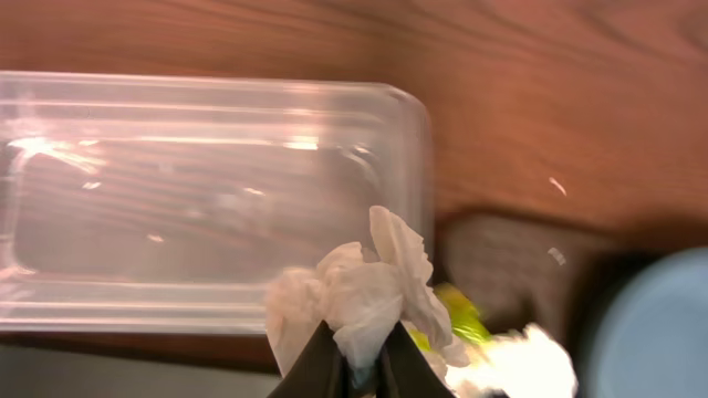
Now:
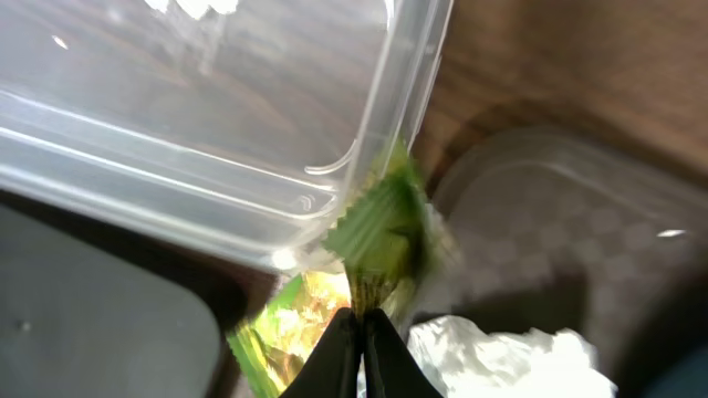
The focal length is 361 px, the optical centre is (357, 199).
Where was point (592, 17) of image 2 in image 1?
[477, 154]
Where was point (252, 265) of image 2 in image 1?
hidden
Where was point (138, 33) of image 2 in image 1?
[214, 220]
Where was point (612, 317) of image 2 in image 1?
[549, 315]
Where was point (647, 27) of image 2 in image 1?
[505, 153]
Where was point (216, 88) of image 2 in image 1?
[273, 243]
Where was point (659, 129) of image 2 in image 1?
[531, 202]
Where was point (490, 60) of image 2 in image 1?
[433, 187]
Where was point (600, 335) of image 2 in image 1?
[547, 328]
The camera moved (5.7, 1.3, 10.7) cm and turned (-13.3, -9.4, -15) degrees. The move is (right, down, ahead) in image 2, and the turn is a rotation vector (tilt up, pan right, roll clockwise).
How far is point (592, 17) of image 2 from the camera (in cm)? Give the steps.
Match in image 1: (477, 154)
Lens distortion: small
Corrected for the turn = (477, 154) rotated by (13.3, 9.4, 15) degrees = (575, 105)
Parallax in y = 105 - 17 = 88 px
Pixels from centre = 105 - 199 = -94 px
Depth = (focal length * move down - pixels from centre * move ahead) / parallax = (361 * 1.3 - (-94) * 10.7) / 88 = (469.3 - (-1005.8)) / 88 = 1475.1 / 88 = 16.8 cm
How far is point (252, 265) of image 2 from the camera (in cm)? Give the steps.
Match in image 1: hidden, so can't triangulate
Estimated depth ~ 19.9 cm
